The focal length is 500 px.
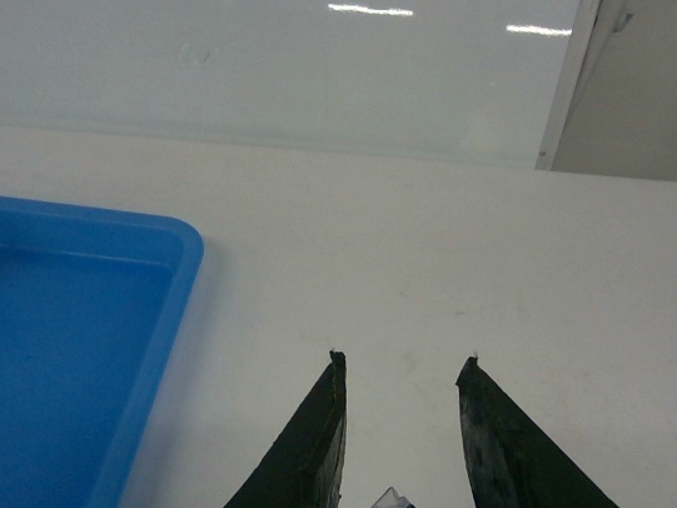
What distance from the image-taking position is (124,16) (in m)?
0.462

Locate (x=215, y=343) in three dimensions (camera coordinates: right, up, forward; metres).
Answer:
(-0.081, -0.060, 0.337)

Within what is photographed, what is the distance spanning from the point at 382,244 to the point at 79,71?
1.086ft

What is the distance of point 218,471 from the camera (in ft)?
0.911

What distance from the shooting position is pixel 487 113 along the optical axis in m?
0.516

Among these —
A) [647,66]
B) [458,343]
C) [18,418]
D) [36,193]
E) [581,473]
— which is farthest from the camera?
[647,66]

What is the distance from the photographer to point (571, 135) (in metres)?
0.542

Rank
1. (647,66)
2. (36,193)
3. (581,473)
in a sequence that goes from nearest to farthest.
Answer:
(581,473) → (36,193) → (647,66)

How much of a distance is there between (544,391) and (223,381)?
0.215m

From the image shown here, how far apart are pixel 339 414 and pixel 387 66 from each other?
461mm

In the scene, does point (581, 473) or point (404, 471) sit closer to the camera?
point (581, 473)

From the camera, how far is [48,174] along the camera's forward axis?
0.443m

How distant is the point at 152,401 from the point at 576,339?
0.296 meters

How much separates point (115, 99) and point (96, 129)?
0.038 m

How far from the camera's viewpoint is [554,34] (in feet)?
1.577

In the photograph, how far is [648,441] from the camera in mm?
316

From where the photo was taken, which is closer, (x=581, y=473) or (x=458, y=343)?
(x=581, y=473)

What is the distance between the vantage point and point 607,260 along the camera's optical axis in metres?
0.434

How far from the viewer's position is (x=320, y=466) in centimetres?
7.1

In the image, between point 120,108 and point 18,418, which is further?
point 120,108

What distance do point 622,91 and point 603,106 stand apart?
22 mm

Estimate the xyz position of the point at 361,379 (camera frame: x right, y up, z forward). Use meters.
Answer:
(0.015, -0.083, 0.330)

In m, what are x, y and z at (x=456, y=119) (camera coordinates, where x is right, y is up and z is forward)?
(0.122, 0.139, 0.519)
